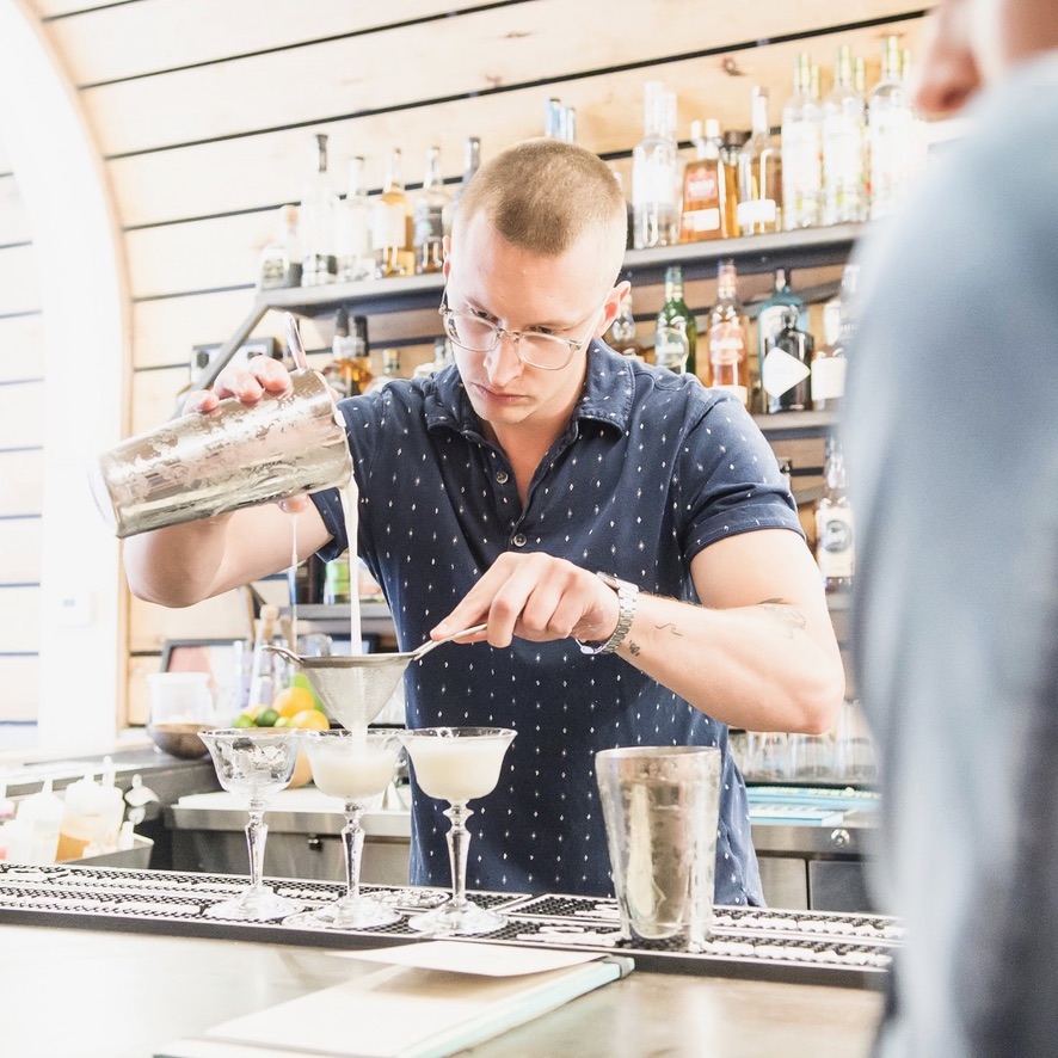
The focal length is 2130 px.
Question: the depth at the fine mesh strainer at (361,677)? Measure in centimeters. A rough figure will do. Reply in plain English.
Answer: Along the camera's viewing axis, the fine mesh strainer at (361,677) is 164 cm out.

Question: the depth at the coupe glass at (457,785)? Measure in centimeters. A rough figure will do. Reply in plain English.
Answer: Along the camera's viewing axis, the coupe glass at (457,785) is 161 cm out.

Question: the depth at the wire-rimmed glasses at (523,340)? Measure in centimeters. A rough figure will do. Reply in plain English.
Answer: Along the camera's viewing axis, the wire-rimmed glasses at (523,340) is 187 cm out.

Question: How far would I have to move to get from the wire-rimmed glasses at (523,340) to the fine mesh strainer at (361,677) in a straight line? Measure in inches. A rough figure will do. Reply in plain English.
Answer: The actual distance between the wire-rimmed glasses at (523,340) and the fine mesh strainer at (361,677) is close to 15 in.

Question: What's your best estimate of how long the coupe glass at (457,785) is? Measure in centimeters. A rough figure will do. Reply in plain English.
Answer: Taking its longest dimension, the coupe glass at (457,785) measures about 16 cm.

